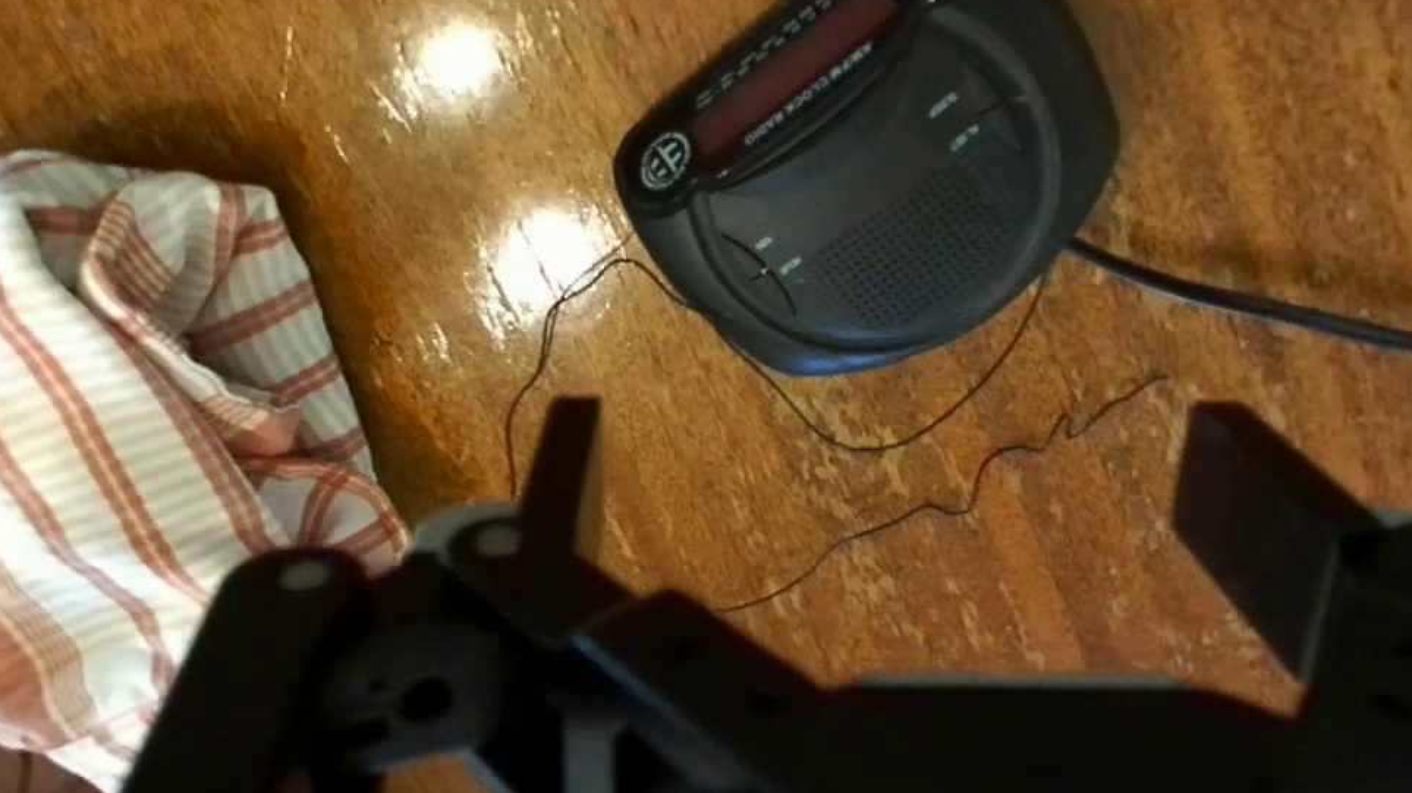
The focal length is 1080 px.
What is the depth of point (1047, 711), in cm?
9.2
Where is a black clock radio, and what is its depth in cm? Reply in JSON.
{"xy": [867, 170], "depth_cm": 29.0}
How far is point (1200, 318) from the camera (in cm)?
34.1
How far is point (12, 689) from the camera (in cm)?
37.3
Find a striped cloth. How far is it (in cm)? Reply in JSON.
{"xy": [52, 409], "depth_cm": 32.8}
